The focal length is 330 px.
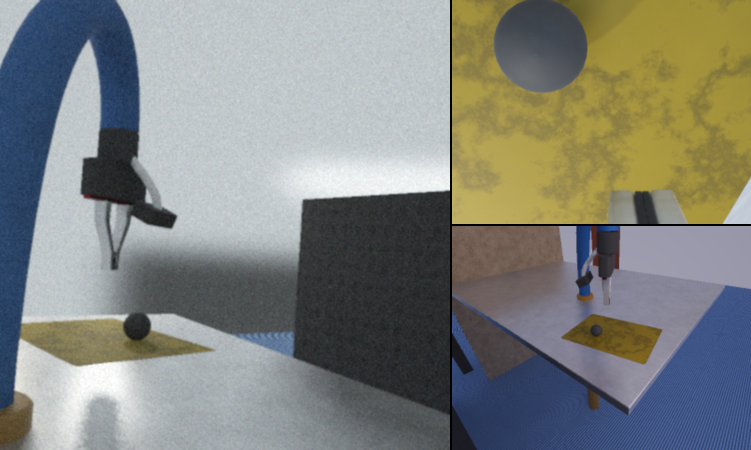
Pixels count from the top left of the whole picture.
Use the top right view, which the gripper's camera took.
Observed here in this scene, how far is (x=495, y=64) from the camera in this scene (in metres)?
0.179

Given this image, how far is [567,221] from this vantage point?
21.9 centimetres

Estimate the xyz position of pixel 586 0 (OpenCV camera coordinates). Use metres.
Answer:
(-0.008, -0.057, 0.169)

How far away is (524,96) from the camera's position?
0.186 metres

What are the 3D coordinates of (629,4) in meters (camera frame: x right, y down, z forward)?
(0.015, -0.055, 0.171)

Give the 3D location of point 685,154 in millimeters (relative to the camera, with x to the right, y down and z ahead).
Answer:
(52, 27, 204)

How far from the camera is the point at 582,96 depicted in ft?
0.615

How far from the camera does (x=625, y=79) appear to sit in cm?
18.5

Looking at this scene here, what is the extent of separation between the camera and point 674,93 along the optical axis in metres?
0.189

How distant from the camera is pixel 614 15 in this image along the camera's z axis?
172 millimetres

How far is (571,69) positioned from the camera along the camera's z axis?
145 millimetres

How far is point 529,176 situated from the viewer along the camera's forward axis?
20.5 centimetres
